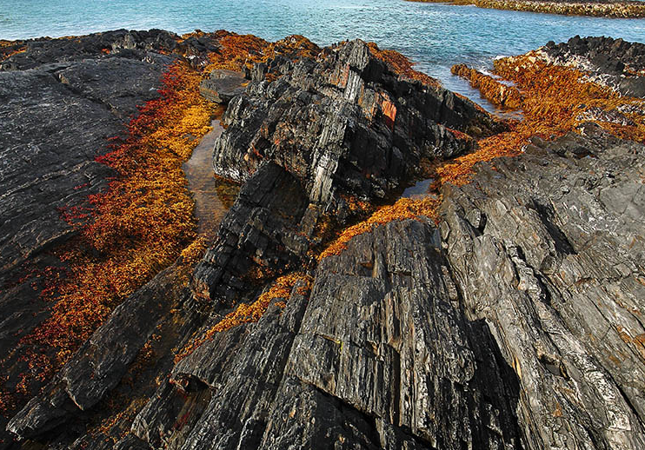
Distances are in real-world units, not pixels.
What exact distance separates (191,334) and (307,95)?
840 inches

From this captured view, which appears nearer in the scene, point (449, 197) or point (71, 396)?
point (71, 396)

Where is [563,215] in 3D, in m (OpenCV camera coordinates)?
(11.45, -0.36, 17.49)

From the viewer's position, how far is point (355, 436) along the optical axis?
8.98 metres

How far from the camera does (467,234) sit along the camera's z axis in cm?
1786

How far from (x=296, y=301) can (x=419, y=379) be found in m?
5.71

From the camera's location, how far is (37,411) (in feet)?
35.4

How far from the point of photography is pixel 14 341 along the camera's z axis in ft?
43.0

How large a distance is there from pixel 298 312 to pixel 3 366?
11885 mm

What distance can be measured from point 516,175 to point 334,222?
478 inches

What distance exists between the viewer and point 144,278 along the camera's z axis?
57.4ft

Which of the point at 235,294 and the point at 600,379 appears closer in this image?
the point at 600,379

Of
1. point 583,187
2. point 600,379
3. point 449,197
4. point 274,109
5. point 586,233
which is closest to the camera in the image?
point 600,379

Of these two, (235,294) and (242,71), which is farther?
(242,71)

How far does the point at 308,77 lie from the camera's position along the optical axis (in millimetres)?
37044

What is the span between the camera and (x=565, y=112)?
39384 millimetres

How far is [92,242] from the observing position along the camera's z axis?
18500mm

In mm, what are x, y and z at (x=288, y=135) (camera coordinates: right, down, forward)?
(-2594, -6418, 25129)

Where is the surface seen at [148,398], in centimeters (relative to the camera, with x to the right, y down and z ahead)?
(-662, 658, 1207)

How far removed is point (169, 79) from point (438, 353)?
49068 millimetres

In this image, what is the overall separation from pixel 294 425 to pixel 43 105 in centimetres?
3608

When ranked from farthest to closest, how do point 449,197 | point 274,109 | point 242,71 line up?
point 242,71, point 274,109, point 449,197

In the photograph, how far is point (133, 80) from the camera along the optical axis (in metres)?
41.7
